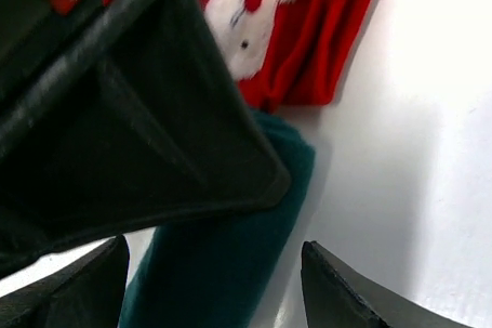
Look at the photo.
In this photo, the way the dark teal sock at 194,293 must go, left or right, to reach the red fabric at 316,28 is right.
The dark teal sock at 194,293 is the target; the vertical direction the red fabric at 316,28 needs to travel in the image is down.
